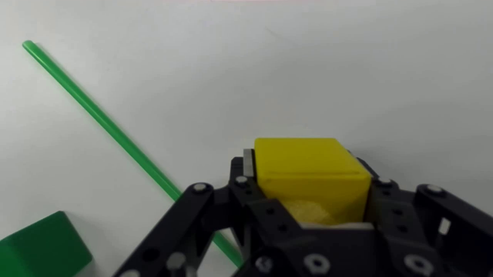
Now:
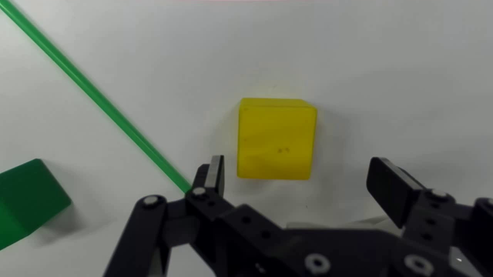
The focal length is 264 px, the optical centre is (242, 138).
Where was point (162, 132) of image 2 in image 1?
[191, 176]
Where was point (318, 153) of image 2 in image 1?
hidden
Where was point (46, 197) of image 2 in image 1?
[67, 253]
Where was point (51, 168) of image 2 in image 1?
[73, 221]
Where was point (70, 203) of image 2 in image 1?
[91, 259]
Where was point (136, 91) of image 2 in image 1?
[166, 136]
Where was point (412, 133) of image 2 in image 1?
[456, 165]
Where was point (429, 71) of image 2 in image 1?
[464, 101]
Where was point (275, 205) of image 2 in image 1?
hidden
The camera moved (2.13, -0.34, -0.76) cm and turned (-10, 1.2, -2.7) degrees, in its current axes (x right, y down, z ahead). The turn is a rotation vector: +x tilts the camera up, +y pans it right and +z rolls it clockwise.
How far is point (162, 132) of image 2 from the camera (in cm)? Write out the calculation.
Same point in image 1: (191, 176)
Lens distortion: small
Corrected for the turn = (191, 176) rotated by (10, -1.2, 2.7) degrees = (185, 127)
Parallax in x = 185 - 162 = 23 px
Pixels from centre = 185 - 242 = -57 px
Depth = (focal length * move right - pixels from centre * move ahead) / parallax = (264 * 2.13 - (-57) * (-0.76)) / 23 = (562.32 - 43.32) / 23 = 519 / 23 = 22.6 cm
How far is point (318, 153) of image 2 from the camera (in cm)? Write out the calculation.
Same point in image 1: hidden, so can't triangulate
Estimated depth ≈ 22.3 cm
